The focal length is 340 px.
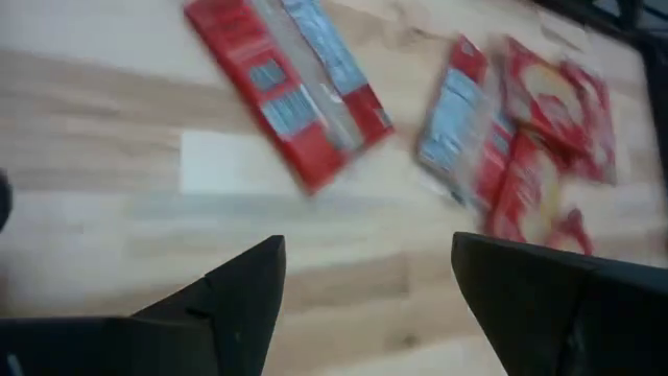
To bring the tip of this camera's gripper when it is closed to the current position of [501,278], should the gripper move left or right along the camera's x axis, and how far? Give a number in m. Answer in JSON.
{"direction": "right", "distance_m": 0.027}

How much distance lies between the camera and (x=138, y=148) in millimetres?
209

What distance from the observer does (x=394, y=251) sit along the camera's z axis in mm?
304

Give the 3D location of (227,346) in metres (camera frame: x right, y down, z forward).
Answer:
(-0.023, 0.032, 0.069)

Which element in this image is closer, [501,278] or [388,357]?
[501,278]

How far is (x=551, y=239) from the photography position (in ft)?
1.282

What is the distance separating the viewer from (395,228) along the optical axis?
308mm

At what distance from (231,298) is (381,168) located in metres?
0.250

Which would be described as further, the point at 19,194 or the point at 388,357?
the point at 388,357

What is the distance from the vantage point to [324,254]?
0.265 meters

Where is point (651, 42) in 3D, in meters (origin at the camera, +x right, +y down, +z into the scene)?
(0.582, -0.277, 0.620)

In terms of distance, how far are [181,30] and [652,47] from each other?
0.815 metres

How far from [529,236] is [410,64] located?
228 mm

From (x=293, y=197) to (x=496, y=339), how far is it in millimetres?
193

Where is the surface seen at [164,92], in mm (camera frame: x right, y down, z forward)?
(-114, -66, 222)

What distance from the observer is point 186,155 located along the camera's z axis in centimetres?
22.3

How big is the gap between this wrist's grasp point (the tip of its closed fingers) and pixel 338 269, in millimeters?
166

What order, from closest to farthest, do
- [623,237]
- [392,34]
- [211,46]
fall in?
[211,46] < [392,34] < [623,237]

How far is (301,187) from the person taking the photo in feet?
0.860

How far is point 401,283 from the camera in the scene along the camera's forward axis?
30.4cm

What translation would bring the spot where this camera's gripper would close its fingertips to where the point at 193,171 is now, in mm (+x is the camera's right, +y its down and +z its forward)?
(-105, -33, 114)

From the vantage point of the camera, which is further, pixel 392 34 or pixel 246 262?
pixel 392 34

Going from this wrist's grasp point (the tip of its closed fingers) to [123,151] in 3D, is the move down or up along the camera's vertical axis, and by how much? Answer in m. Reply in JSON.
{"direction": "up", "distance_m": 0.043}

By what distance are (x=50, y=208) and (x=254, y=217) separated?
0.113 meters

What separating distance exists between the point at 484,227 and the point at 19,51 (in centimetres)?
39.0

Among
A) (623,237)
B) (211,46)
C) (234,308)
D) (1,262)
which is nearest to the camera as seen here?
(234,308)

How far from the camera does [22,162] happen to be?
178 mm
